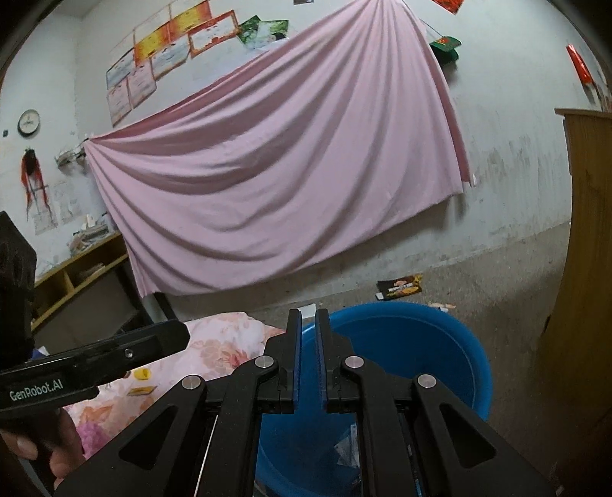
- For this image, determine the depth of the pink sheet at column 286, row 171. Round it.
- ~93cm.
- How far back from the lens is the surface at column 225, row 111? Round it.
- ~84cm.
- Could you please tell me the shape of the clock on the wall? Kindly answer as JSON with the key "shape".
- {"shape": "round"}
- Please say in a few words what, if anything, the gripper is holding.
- Nothing
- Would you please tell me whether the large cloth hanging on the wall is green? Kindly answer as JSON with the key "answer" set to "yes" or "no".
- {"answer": "no"}
- what depth is the surface at column 465, row 303 at
Round it.
- ~79cm.
